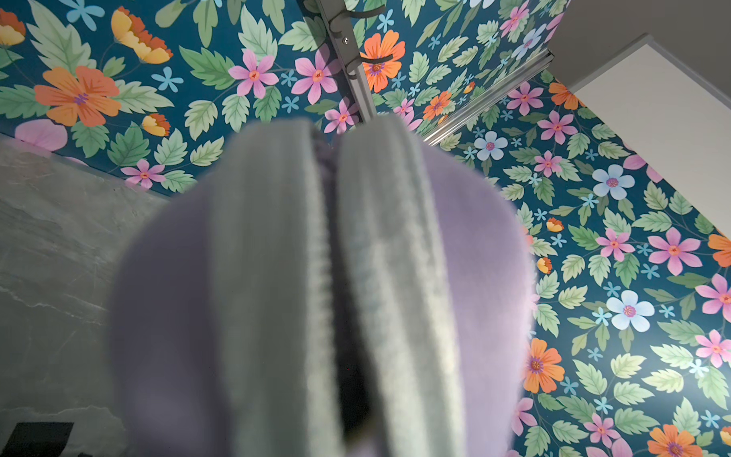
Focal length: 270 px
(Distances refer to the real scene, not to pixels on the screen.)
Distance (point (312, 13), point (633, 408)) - 979 mm.
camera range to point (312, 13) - 379 mm.
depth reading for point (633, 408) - 621 mm.
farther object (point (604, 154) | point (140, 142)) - Point (604, 154).
